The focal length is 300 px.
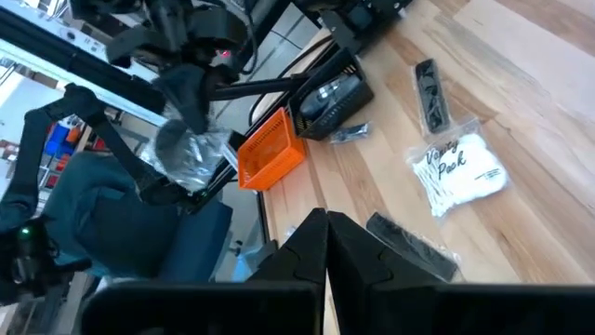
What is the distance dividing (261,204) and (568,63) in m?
0.508

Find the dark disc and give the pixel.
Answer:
(177, 139)

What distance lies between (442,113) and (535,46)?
0.119 meters

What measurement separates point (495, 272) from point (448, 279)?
0.046 metres

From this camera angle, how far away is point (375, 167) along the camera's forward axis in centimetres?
44.7

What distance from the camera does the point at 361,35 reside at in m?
0.553

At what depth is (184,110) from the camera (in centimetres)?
36.3

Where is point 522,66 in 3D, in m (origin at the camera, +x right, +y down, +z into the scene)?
(0.260, -0.118, 0.346)

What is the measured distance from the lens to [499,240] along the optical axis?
0.300 m

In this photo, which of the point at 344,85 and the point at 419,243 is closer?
the point at 419,243

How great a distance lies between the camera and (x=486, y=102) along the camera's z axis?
1.183 ft

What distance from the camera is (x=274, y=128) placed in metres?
0.626

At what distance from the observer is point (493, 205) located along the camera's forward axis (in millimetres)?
315

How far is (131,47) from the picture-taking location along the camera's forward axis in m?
0.296

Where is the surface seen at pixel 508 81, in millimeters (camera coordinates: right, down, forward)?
(247, -102, 351)

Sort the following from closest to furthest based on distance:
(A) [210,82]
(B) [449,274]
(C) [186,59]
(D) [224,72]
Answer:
(B) [449,274]
(C) [186,59]
(A) [210,82]
(D) [224,72]

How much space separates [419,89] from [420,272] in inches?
16.87

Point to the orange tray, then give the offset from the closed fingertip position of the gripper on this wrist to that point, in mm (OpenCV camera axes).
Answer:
[270, 150], offset (-70, -58, 542)
